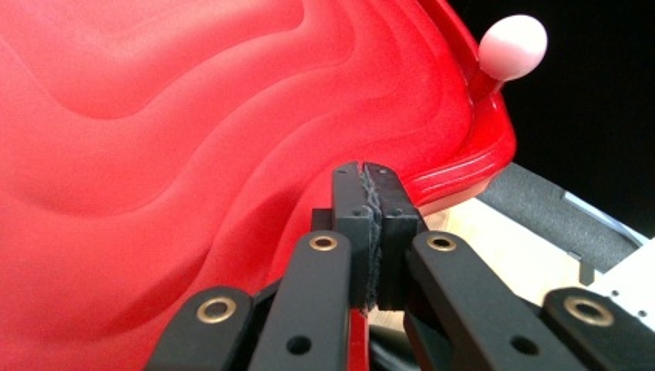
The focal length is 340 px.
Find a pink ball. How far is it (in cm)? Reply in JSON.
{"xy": [512, 45], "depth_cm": 16.6}
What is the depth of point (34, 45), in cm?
9.1
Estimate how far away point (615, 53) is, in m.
0.863
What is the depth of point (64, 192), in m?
0.086
